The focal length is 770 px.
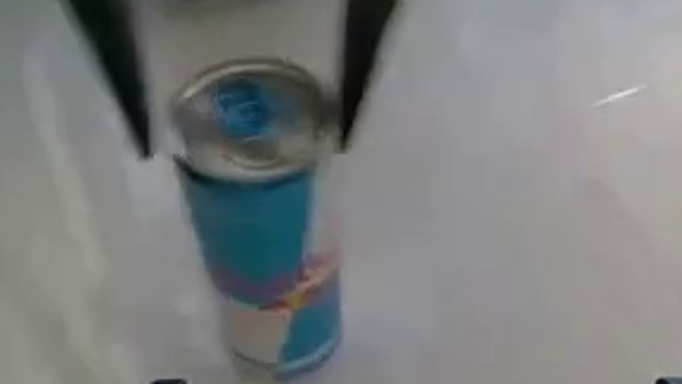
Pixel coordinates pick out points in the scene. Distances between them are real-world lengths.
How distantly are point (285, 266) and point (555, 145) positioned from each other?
205 millimetres

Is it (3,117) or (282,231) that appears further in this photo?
(3,117)

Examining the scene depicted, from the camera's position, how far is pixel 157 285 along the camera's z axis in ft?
1.19

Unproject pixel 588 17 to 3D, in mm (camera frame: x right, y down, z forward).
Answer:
(151, -105, 478)

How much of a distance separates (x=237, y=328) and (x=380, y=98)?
0.607 feet

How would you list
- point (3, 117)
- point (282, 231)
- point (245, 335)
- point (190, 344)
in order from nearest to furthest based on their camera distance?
point (282, 231)
point (245, 335)
point (190, 344)
point (3, 117)

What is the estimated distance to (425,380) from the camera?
1.076ft

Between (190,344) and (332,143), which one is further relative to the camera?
(190,344)

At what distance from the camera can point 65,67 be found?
45.9 cm

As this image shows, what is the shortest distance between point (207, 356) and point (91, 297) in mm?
66

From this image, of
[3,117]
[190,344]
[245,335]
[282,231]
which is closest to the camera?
[282,231]

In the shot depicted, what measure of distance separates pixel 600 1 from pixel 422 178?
18.6 centimetres

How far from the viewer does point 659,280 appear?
0.36 m

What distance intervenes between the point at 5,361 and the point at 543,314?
0.24m

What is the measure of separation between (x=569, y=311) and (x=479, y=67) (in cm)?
16.6

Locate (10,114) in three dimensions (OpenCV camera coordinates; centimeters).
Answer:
(-18.3, -4.2, 43.6)

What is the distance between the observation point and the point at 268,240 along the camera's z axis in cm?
25.5

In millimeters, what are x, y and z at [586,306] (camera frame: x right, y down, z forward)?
(114, 54, 350)

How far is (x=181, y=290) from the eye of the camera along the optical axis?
360mm

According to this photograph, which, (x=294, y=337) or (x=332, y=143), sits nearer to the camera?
(x=332, y=143)

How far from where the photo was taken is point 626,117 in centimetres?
42.6

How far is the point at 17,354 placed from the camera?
13.42 inches

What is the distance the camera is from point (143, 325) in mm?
348
